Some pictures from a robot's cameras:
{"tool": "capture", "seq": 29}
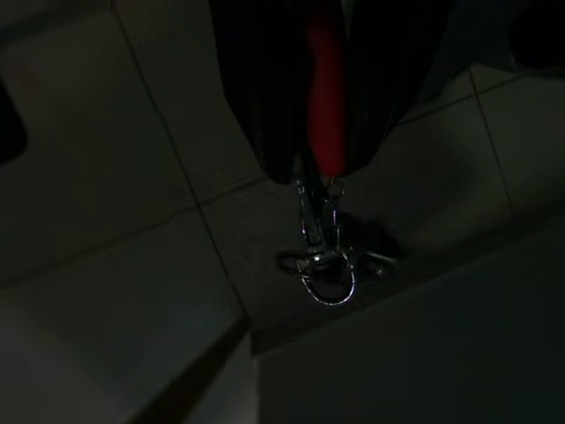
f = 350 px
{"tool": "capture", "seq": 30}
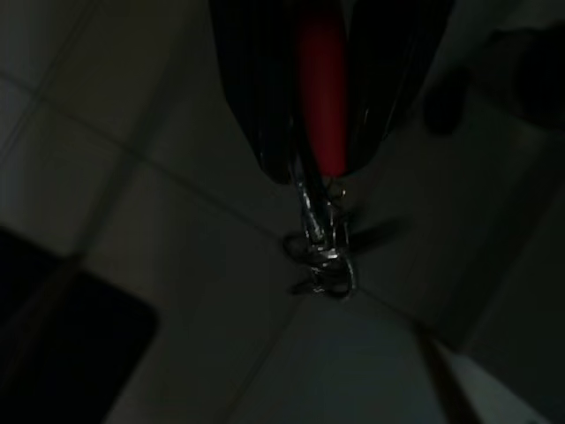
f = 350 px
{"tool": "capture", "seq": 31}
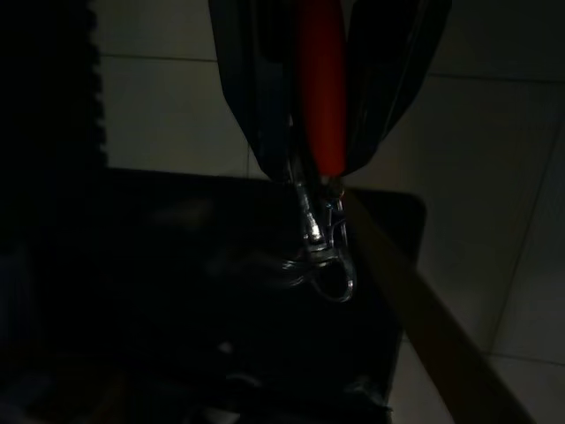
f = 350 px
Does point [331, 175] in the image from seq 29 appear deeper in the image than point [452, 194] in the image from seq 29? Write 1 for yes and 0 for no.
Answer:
0
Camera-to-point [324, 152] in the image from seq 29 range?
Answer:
8.3cm.
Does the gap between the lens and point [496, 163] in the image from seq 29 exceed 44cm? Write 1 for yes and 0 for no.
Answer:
1
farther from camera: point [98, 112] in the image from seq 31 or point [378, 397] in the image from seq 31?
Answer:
Point [378, 397] in the image from seq 31.
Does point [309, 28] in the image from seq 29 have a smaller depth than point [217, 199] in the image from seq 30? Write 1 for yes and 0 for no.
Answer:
1
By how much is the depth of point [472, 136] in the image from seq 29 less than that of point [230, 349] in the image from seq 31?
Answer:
18.6cm.
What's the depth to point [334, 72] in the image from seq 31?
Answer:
7.2cm.
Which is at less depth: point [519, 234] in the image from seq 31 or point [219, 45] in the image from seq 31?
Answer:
Point [219, 45] in the image from seq 31.
